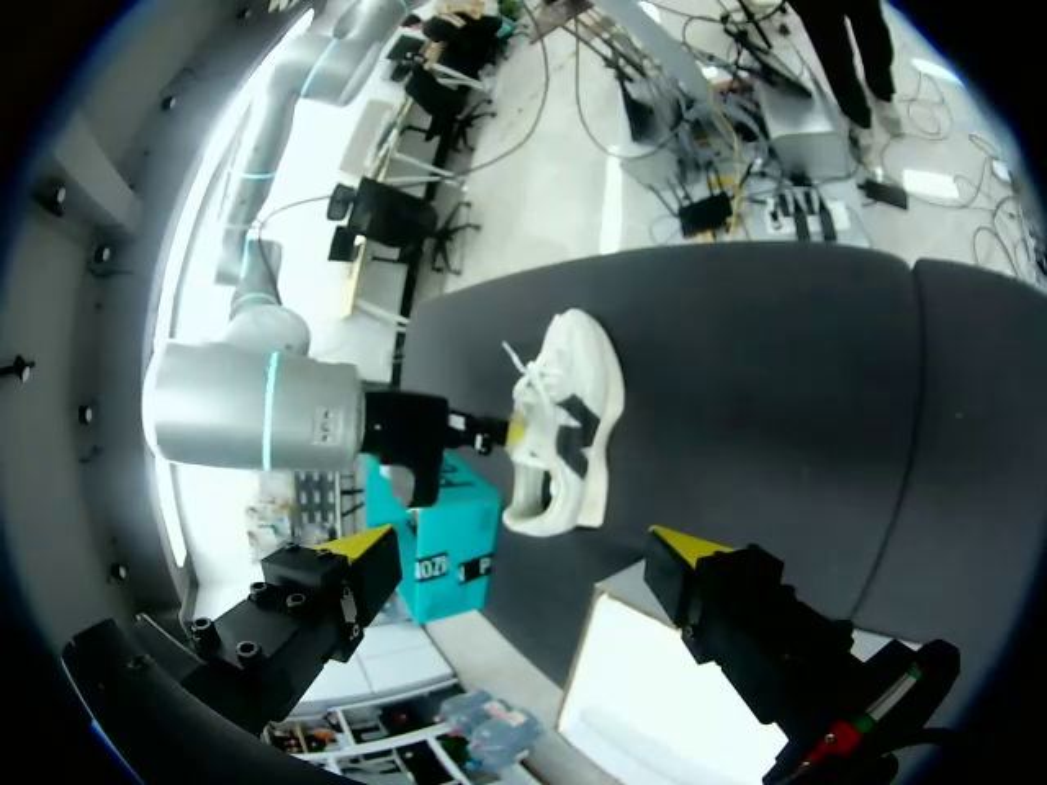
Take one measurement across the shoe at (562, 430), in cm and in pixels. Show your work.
Real size ~ 27.3 cm
Endpoints: (562, 532), (564, 313)
Apparent size = sqrt((564 - 562)**2 + (532 - 313)**2) = 219 px
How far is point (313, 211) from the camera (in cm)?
240.9
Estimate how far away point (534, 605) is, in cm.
52.4
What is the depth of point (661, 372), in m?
0.375
